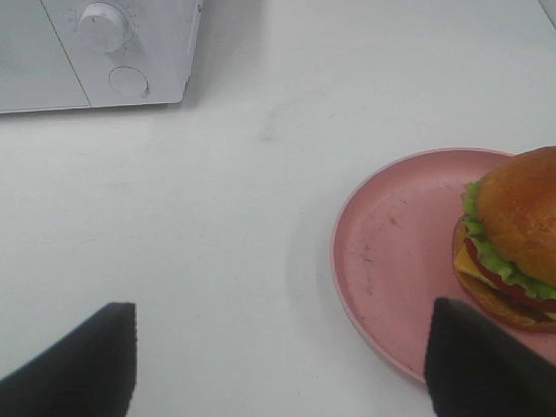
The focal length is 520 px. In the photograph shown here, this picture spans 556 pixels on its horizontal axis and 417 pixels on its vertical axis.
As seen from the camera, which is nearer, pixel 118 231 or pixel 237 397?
pixel 237 397

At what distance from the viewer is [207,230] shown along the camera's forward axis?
1.406 ft

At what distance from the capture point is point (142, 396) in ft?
1.131

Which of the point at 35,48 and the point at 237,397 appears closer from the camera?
the point at 237,397

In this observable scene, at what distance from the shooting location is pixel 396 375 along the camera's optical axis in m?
0.340

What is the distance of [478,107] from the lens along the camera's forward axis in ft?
1.650

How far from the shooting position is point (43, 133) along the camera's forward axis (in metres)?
0.524

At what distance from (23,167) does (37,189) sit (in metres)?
0.036

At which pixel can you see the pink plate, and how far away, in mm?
[396, 254], 398 mm

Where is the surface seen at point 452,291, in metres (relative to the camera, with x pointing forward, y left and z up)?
(0.375, -0.125, -0.060)

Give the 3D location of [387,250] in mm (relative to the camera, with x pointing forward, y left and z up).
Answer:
(401, -84, -33)

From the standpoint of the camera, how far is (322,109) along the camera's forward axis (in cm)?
51.7

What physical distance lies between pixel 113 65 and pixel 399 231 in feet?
0.966

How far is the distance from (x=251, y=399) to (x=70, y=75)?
337 millimetres

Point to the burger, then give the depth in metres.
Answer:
(542, 239), 0.300 metres

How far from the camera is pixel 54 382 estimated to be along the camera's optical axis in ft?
0.271

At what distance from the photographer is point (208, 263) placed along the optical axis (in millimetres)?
408

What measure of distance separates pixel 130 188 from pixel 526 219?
32.1 cm

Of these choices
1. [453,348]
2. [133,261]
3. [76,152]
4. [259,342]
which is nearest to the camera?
[453,348]
